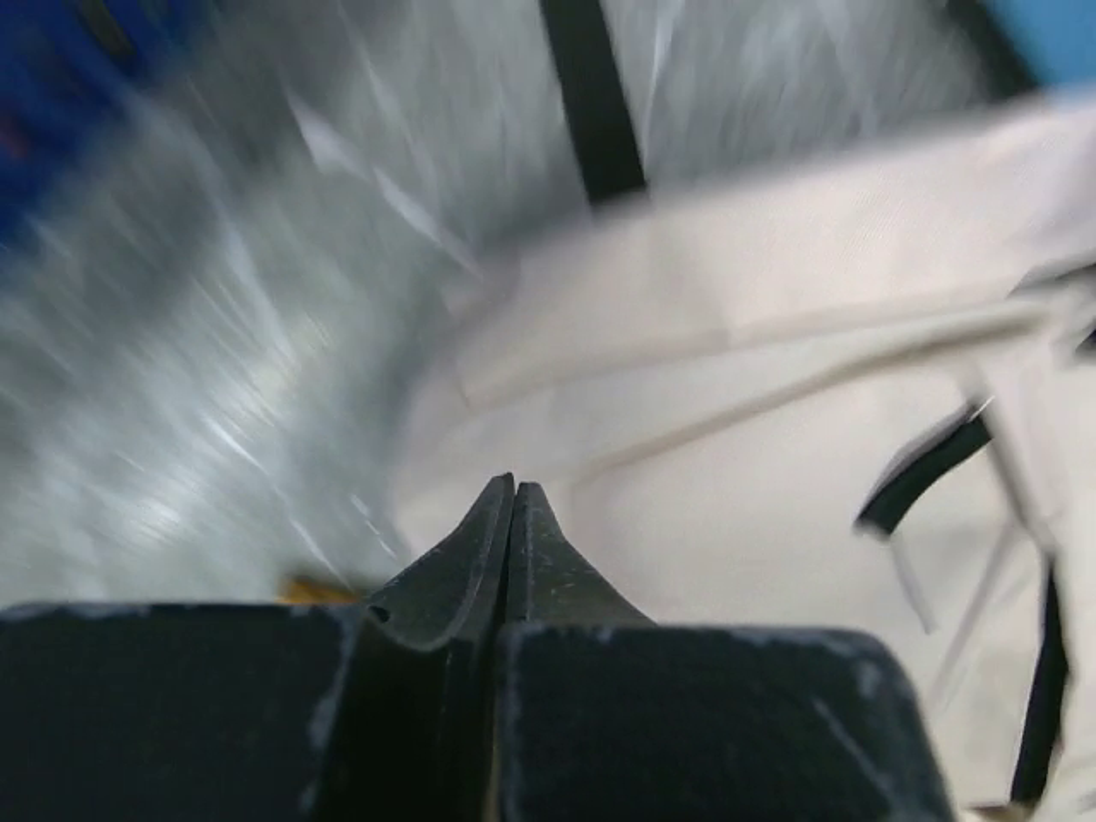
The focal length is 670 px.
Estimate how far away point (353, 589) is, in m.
0.266
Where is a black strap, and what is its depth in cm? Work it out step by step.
Position in the image: (595, 107)
Endpoints: (564, 104), (622, 89)
Span in the image = √((622 - 564)² + (104 - 89)²) = 60 px
Physical span ≈ 2.4 cm
Distance from the camera = focal length × physical span / span in the image = 670 × 2.4 / 60 = 26.8 cm
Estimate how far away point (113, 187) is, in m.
0.229
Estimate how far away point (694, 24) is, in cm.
26.7
